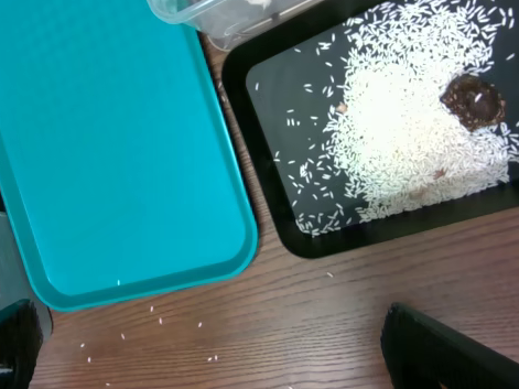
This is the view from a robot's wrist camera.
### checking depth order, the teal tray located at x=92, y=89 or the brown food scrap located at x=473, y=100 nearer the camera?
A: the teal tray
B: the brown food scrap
B

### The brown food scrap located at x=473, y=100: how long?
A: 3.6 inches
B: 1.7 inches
B

